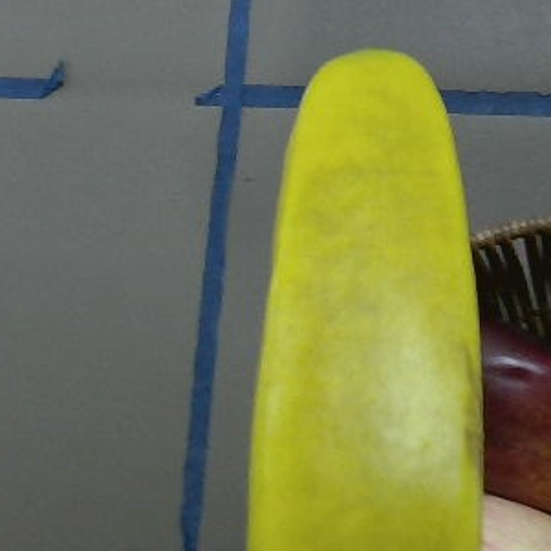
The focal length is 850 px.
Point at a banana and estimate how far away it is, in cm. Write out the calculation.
Position in the image: (367, 442)
Opposite edges: (257, 390), (480, 390)
Apparent size = 480 - 257 = 223 px
True size ≈ 3.5 cm
Depth = focal length · true size / apparent size = 850 · 3.5 / 223 = 13.3 cm
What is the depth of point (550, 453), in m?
0.286
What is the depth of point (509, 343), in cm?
29.6
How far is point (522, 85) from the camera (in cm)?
35.5
